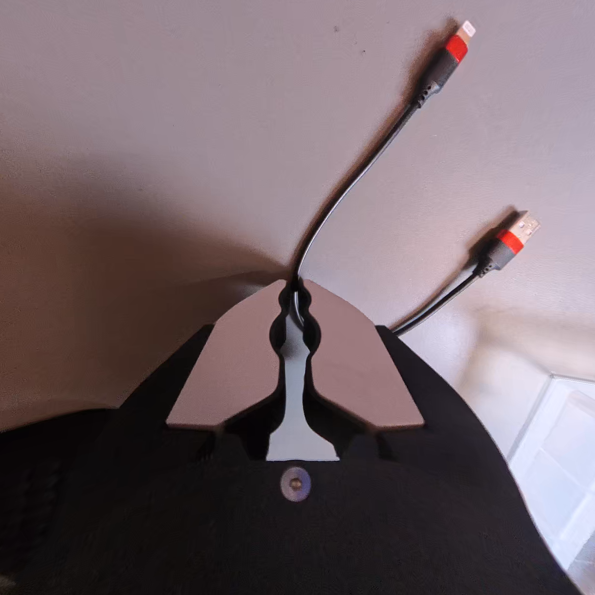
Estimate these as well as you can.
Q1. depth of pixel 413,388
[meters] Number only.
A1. 0.072

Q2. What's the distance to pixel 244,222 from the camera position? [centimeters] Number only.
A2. 13.8

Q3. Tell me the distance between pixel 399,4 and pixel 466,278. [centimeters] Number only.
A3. 12.6

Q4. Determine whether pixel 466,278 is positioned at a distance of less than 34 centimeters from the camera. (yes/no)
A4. yes

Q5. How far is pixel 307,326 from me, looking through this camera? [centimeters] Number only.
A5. 10.1

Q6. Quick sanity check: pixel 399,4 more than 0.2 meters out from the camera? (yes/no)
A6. no

